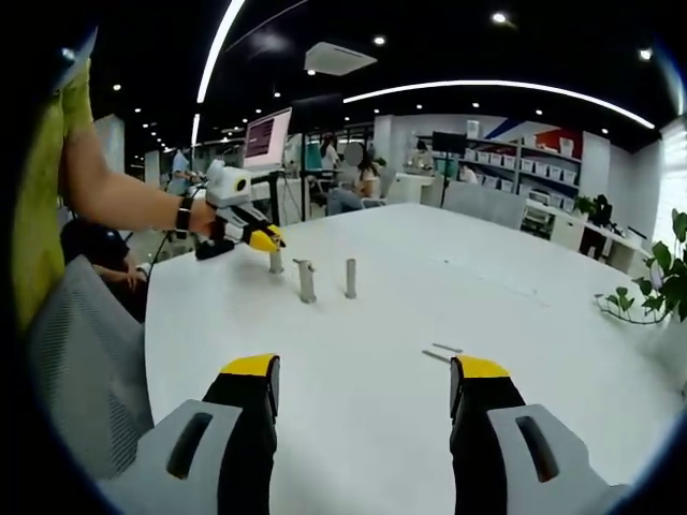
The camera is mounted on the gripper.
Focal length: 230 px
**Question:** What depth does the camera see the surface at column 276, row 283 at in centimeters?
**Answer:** 38.5 centimeters.

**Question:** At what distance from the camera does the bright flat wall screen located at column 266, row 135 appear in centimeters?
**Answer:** 76.2 centimeters.

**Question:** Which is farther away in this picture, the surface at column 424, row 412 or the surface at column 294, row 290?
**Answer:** The surface at column 294, row 290.

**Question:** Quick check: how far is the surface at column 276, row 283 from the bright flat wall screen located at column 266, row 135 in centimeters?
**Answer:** 69.2 centimeters.

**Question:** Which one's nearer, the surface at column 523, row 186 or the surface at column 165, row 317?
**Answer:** The surface at column 165, row 317.

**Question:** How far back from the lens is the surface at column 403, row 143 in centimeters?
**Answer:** 546.7 centimeters.

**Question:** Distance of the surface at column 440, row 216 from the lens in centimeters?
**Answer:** 92.4 centimeters.

